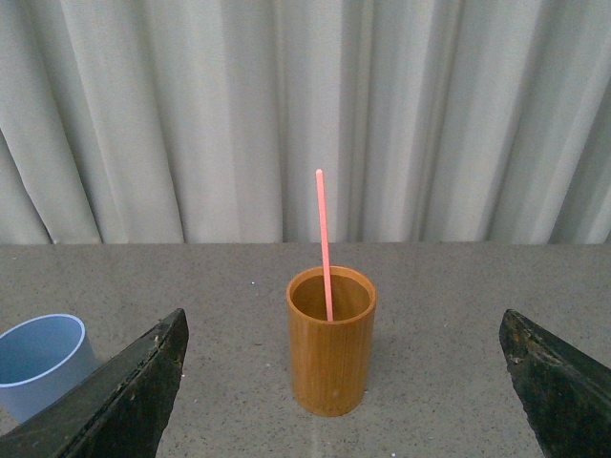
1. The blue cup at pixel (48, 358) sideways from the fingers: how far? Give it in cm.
Lining my fingers up with the blue cup at pixel (48, 358) takes a sideways move of 25.9 centimetres to the left.
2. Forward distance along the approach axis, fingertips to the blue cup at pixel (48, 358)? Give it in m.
Moving straight along its axis, the tool tip reaches the level of the blue cup at pixel (48, 358) after 0.179 metres.
